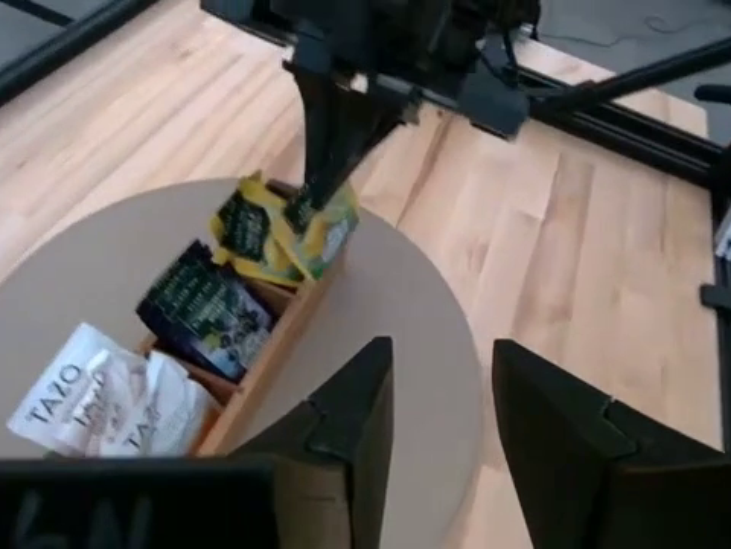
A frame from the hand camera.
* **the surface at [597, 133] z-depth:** 60 centimeters.
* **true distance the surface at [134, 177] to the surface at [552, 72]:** 55 centimeters.
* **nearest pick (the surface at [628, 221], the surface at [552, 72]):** The surface at [628, 221].
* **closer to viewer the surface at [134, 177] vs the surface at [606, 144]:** The surface at [134, 177].
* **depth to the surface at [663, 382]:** 42 centimeters.
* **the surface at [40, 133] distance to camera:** 48 centimeters.
